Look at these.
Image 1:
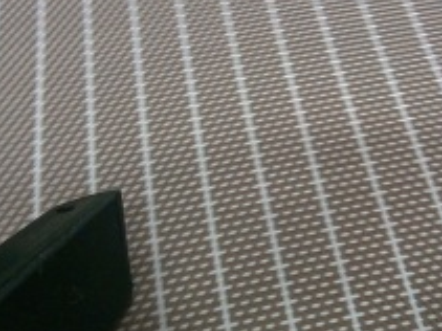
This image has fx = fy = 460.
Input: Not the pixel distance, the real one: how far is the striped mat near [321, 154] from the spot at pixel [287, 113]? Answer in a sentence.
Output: I get 1.4cm.
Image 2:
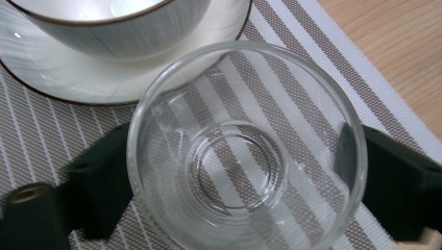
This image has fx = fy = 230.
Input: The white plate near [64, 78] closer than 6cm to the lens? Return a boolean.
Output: false
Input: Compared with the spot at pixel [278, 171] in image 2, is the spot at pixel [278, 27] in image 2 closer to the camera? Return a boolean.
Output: false
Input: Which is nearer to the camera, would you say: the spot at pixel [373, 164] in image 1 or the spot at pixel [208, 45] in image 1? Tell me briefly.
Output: Closer: the spot at pixel [373, 164] in image 1
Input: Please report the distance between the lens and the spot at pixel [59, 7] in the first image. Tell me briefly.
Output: Roughly 14.4cm.
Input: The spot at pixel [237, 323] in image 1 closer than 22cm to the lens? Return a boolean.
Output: true
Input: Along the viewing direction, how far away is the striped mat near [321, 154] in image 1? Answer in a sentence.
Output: I'd estimate 10.8cm.
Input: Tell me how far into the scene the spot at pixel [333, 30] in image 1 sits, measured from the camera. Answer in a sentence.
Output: It's 12.6cm away.
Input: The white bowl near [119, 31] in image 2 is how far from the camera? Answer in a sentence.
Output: It's about 10.6cm away.
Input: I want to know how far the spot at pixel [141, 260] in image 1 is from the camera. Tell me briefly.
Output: Somewhere near 10.2cm.
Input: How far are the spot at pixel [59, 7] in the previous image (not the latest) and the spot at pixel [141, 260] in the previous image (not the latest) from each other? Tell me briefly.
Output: approx 8.3cm
